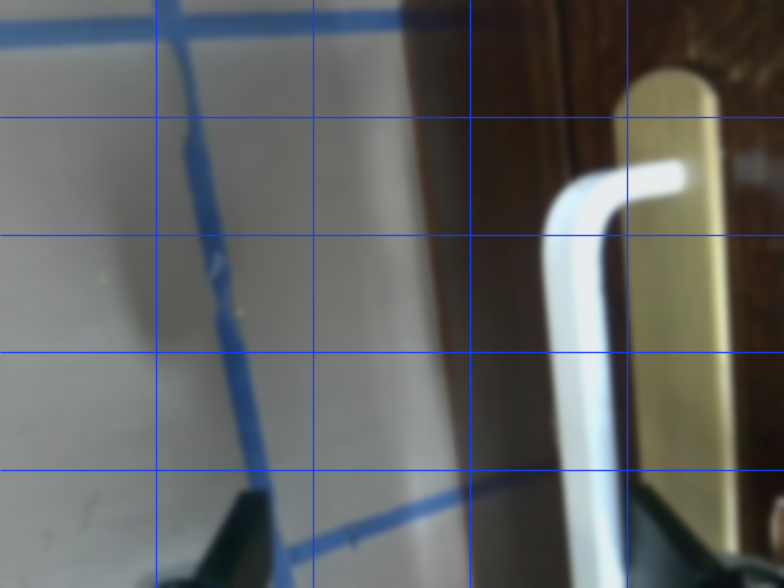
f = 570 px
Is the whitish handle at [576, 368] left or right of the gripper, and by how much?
right 32 millimetres
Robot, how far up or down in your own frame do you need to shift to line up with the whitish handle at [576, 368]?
up 42 millimetres
